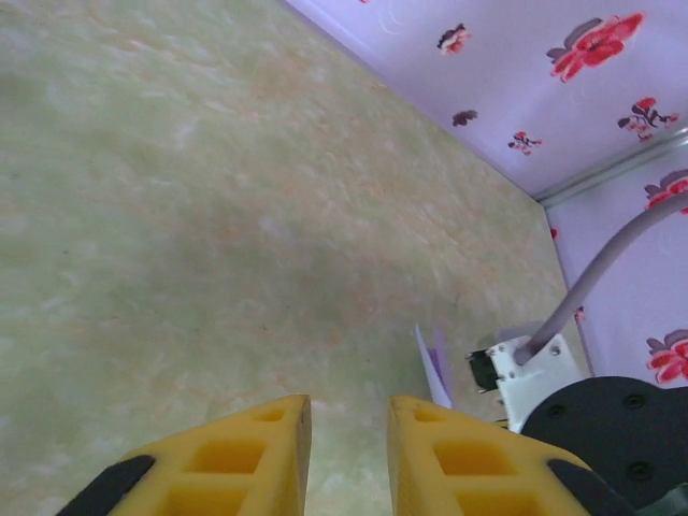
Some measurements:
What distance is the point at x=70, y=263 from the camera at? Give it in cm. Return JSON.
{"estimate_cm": 24.6}
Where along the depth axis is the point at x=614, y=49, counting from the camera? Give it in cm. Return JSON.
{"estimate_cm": 58.9}
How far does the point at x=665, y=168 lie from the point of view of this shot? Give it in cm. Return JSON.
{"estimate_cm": 73.9}
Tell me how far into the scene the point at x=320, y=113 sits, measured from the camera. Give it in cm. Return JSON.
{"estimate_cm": 46.9}
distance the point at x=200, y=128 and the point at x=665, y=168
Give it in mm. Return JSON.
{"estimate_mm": 793}
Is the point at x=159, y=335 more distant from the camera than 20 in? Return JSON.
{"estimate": false}
